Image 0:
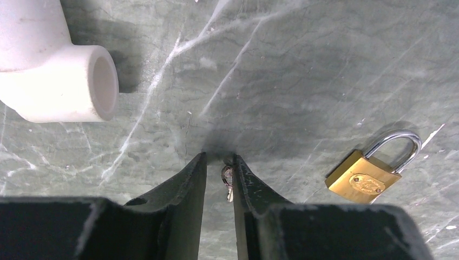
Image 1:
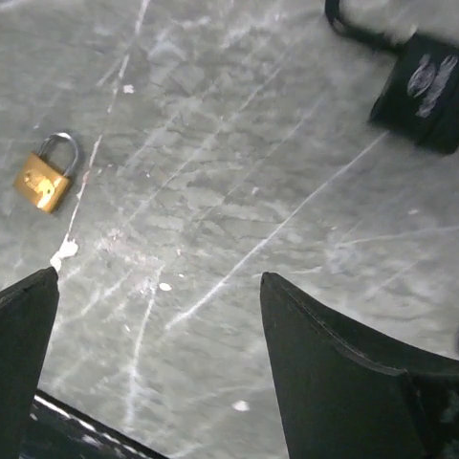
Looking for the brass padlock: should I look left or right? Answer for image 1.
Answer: left
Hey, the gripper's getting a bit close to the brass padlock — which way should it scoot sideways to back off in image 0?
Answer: left
